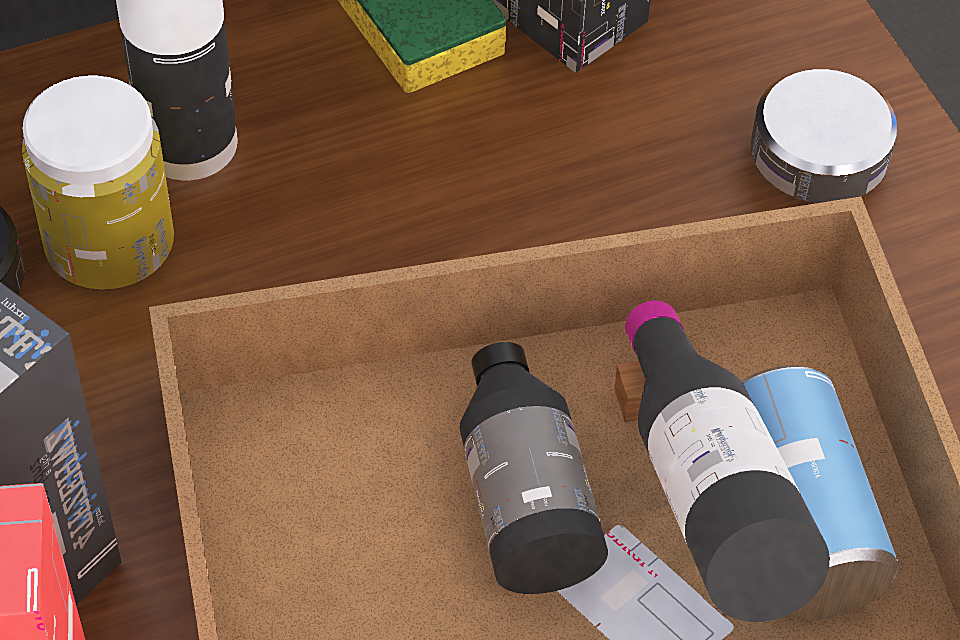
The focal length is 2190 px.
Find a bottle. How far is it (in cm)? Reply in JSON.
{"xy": [723, 476], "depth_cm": 104.6}
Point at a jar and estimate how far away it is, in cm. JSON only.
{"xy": [97, 182], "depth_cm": 119.5}
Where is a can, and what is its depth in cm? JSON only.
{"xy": [823, 135], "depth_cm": 130.8}
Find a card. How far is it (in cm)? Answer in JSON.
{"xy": [643, 597], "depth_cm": 115.8}
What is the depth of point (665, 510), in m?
1.190
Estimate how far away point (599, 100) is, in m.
1.368
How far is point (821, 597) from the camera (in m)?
1.128
